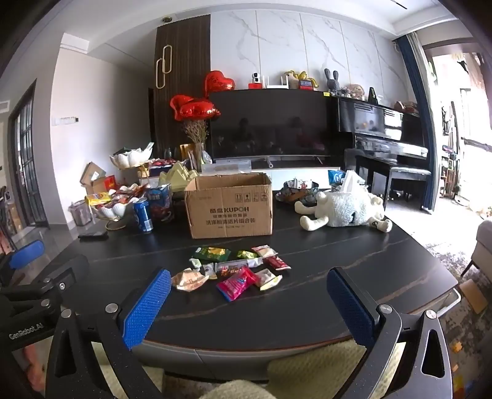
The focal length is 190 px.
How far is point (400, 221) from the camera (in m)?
1.381
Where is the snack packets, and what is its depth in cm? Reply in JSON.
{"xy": [237, 267], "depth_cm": 39.8}
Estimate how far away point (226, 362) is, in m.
0.241
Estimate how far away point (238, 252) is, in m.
0.465
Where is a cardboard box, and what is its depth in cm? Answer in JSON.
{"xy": [231, 206], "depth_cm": 49.7}
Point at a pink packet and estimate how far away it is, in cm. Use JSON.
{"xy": [237, 282], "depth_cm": 34.2}
